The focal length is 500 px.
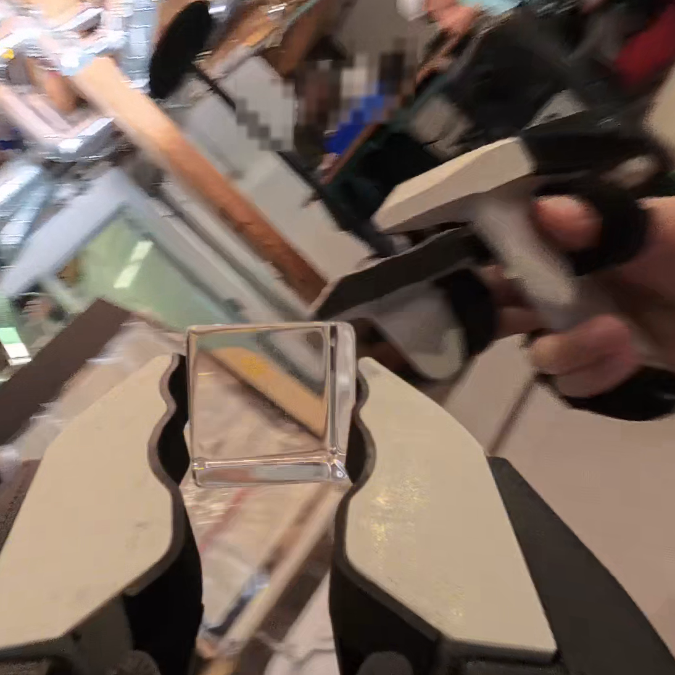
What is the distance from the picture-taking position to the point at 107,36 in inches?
111.35

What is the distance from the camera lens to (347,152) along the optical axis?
8.444 ft

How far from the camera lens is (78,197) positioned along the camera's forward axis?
4.02 meters

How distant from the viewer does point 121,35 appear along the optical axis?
2.88 meters

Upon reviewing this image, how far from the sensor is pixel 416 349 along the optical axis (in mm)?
235

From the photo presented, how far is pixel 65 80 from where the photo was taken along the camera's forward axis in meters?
3.28
